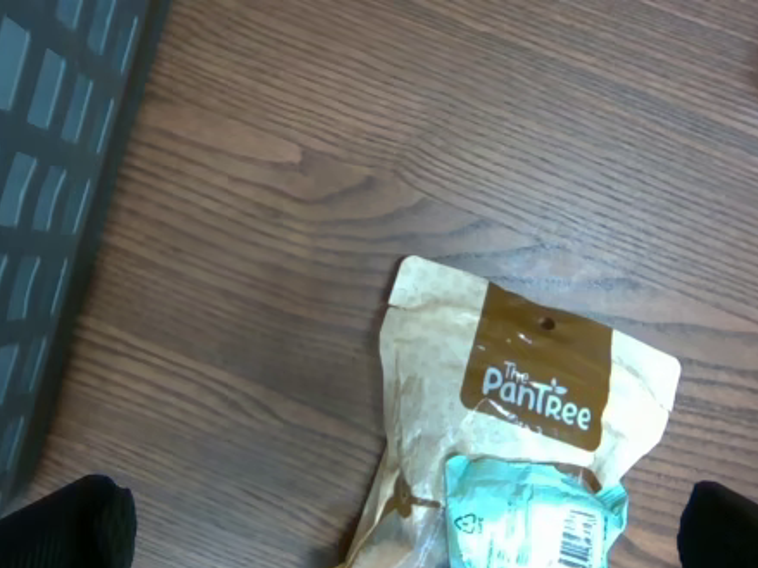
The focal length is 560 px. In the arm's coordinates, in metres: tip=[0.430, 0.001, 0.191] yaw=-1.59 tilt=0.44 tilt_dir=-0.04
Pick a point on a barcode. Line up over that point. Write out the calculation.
Barcode: pixel (575, 551)
Going straight down, the gripper lands at: (388, 379)
Offset right in the picture ≈ 0.079 m
Offset up in the picture ≈ -0.067 m
Picture right, in the arm's axes = (cos(yaw), sin(yaw)) = (cos(-1.59), sin(-1.59)) = (-0.019, -1.000)
Picture up, in the arm's axes = (-sin(yaw), cos(yaw)) = (1.000, -0.019)
Move = offset right × picture right + offset up × picture up = 0.079 × (-0.019, -1.000) + (-0.067) × (1.000, -0.019) = (-0.069, -0.078) m
Goal = tip + move = (0.430, 0.001) + (-0.069, -0.078) = (0.361, -0.077) m
Distance to move = √((-0.069)² + (-0.078)²) = 0.104 m
Lined up before moving (within 0.02 m)? 0.104 ≥ 0.02, so no
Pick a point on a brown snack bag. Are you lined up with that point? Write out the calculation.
Brown snack bag: pixel (518, 385)
Going straight down, the gripper lands at: (388, 379)
Offset right in the picture ≈ 0.060 m
Offset up in the picture ≈ -0.001 m
Picture right, in the arm's axes = (cos(yaw), sin(yaw)) = (cos(-1.59), sin(-1.59)) = (-0.019, -1.000)
Picture up, in the arm's axes = (-sin(yaw), cos(yaw)) = (1.000, -0.019)
Move = offset right × picture right + offset up × picture up = 0.060 × (-0.019, -1.000) + (-0.001) × (1.000, -0.019) = (-0.002, -0.060) m
Goal = tip + move = (0.430, 0.001) + (-0.002, -0.060) = (0.428, -0.059) m
Distance to move = √((-0.002)² + (-0.060)²) = 0.060 m
Lined up (within 0.02 m)? 0.060 ≥ 0.02, so no
